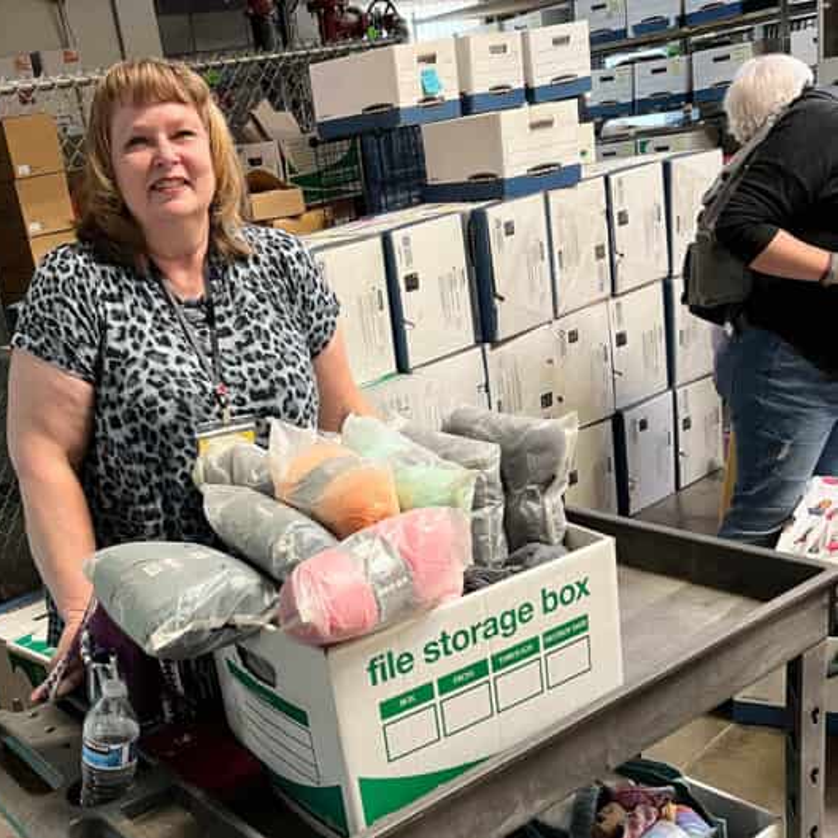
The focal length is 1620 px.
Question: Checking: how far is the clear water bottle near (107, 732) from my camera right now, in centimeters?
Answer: 186.2 cm

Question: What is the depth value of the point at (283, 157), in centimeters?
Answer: 510.5 cm

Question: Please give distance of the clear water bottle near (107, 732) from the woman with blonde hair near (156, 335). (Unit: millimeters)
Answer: 613 mm

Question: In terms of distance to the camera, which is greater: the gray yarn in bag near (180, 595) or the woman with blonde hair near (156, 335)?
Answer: The woman with blonde hair

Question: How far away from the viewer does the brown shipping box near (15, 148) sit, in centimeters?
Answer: 469.8 cm

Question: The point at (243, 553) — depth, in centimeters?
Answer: 183.7 cm

